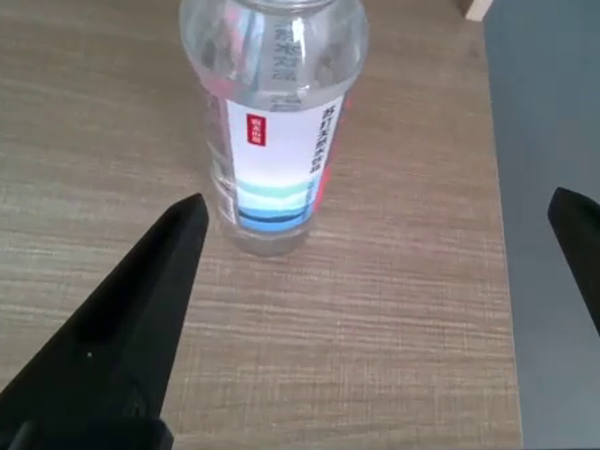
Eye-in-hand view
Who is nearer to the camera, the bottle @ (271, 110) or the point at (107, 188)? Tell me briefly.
Between the bottle @ (271, 110) and the point at (107, 188), the lens is nearest to the bottle @ (271, 110).

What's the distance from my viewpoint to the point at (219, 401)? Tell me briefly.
The depth of the point at (219, 401) is 24.0 centimeters.

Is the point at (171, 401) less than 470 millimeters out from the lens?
Yep.

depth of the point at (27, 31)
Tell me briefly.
The point at (27, 31) appears at a camera distance of 31.5 centimeters.

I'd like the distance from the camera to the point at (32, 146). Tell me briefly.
The point at (32, 146) appears at a camera distance of 28.6 centimeters.

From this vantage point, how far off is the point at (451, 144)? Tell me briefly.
The estimated depth of the point at (451, 144) from the camera is 32.2 centimeters.

